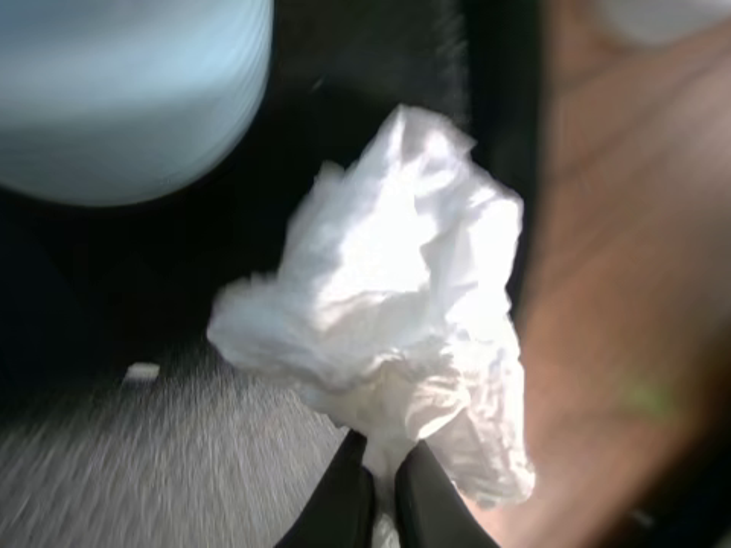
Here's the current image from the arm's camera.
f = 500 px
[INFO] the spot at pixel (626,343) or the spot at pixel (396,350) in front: The spot at pixel (396,350)
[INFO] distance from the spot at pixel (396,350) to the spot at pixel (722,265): 16.5 centimetres
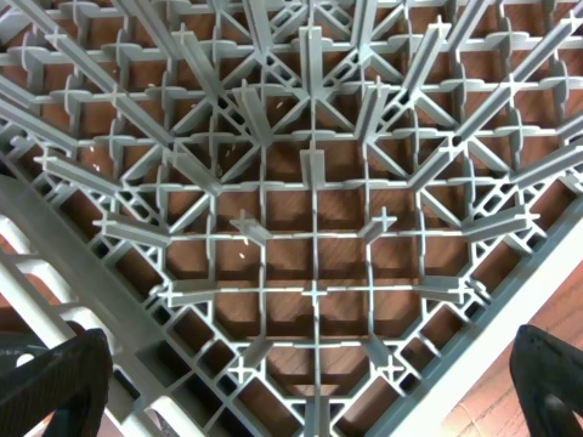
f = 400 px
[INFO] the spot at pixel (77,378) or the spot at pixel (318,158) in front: The spot at pixel (77,378)
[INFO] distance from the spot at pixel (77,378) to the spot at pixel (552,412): 10.0 centimetres
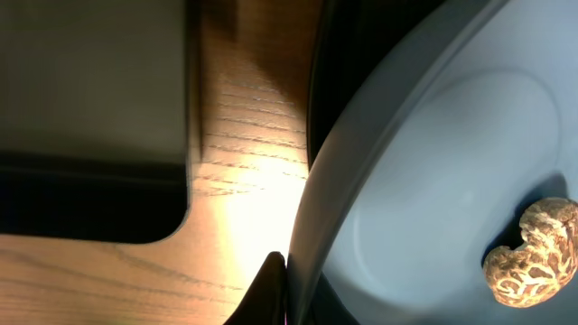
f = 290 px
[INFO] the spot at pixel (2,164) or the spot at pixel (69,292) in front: The spot at pixel (2,164)
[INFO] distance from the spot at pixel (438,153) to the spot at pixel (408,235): 3.6 centimetres
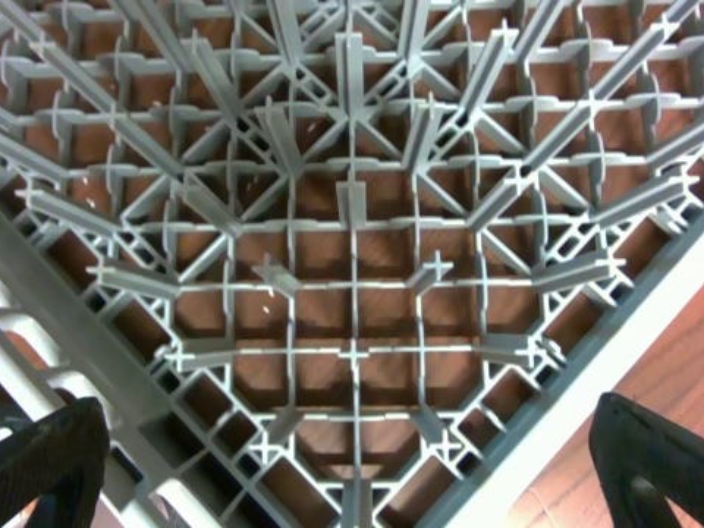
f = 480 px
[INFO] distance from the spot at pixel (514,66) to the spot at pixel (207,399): 28.8 centimetres
